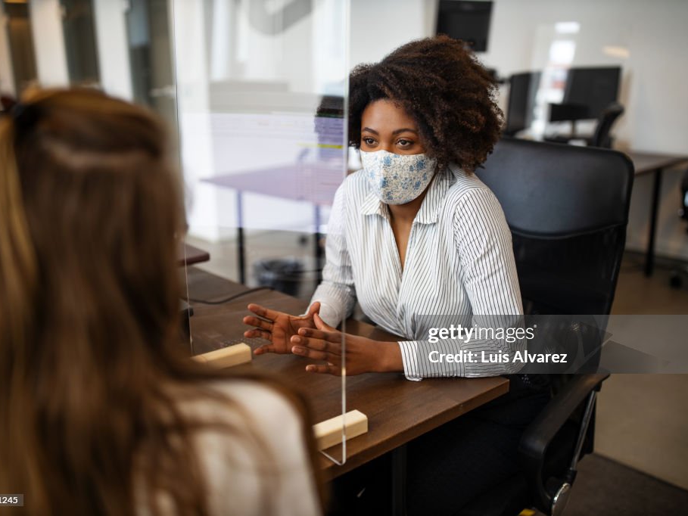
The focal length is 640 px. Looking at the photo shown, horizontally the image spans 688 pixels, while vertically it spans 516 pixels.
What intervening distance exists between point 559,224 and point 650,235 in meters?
2.75

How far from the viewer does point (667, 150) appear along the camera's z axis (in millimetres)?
4126

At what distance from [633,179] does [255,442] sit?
3.81 ft

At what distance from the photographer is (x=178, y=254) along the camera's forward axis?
2.08ft

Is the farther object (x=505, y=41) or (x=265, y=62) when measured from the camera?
(x=505, y=41)

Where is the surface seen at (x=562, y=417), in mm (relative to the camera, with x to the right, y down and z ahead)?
(395, 288, 1151)

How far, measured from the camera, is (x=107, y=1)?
16.2 feet

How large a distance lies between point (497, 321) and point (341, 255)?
16.9 inches

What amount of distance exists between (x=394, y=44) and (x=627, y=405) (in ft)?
12.8

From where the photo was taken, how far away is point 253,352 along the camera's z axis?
1261 millimetres

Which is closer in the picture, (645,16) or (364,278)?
(364,278)

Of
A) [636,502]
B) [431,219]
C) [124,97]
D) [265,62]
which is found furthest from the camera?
[265,62]

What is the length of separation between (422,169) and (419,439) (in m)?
0.57

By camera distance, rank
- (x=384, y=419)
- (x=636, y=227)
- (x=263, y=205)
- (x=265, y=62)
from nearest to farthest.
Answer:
(x=384, y=419) → (x=263, y=205) → (x=265, y=62) → (x=636, y=227)

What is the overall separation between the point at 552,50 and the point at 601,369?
3596 mm

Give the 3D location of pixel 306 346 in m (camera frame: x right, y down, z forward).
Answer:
(-0.07, 0.16, 1.13)

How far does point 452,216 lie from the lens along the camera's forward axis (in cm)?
132

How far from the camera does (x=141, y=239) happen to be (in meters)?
0.56

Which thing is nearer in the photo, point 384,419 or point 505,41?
point 384,419

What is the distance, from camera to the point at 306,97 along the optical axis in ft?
7.42

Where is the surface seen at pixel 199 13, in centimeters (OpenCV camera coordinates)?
(-93, -158, 410)

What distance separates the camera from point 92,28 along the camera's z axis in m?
5.05

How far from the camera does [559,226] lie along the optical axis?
1503 millimetres
